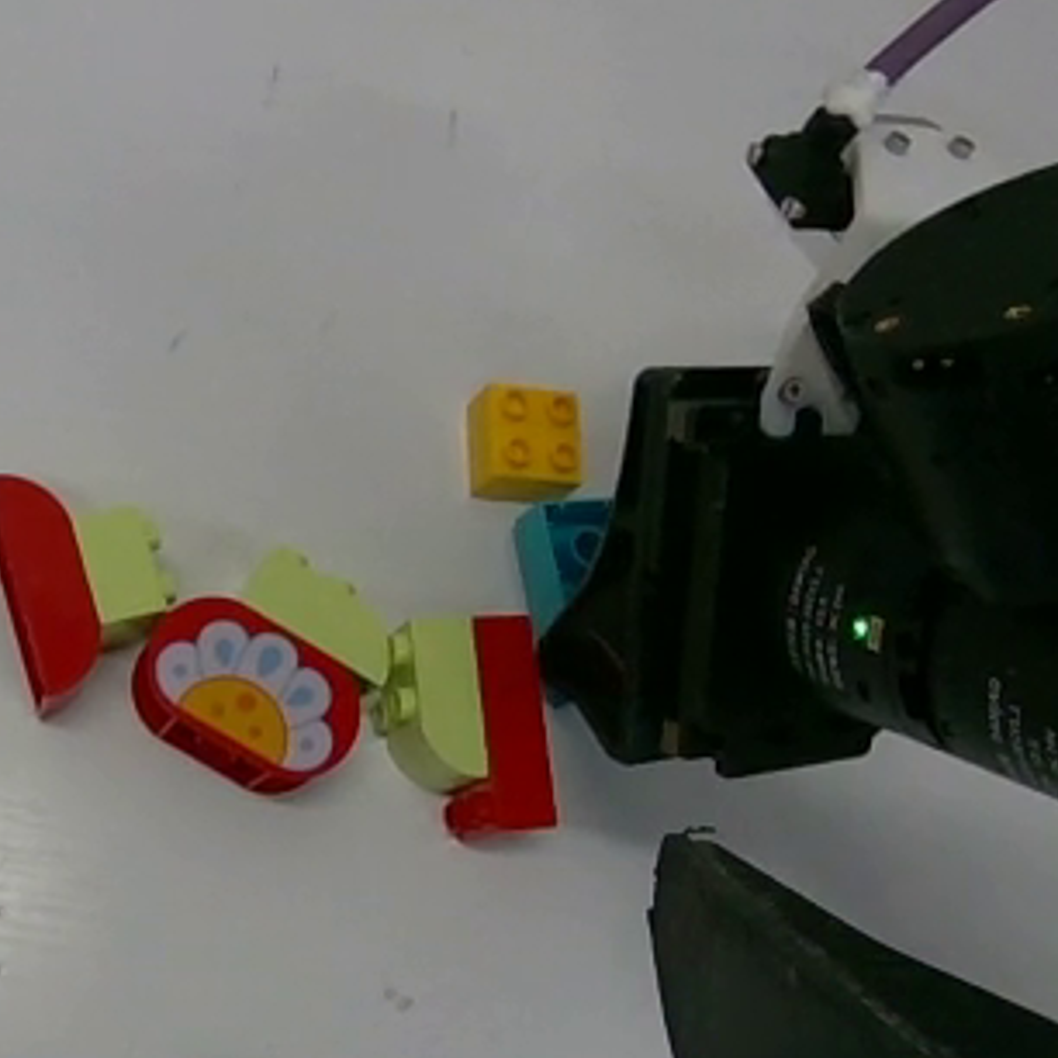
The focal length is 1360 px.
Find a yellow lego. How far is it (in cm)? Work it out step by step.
Location: (527, 444)
Opposite edges: (468, 442), (579, 442)
Apparent size = 579 - 468 = 111 px
Physical size ≈ 3.5 cm
Depth = focal length · physical size / apparent size = 1360 · 3.5 / 111 = 42.9 cm
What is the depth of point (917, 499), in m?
0.231
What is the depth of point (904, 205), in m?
0.289
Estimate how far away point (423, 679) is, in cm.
38.8
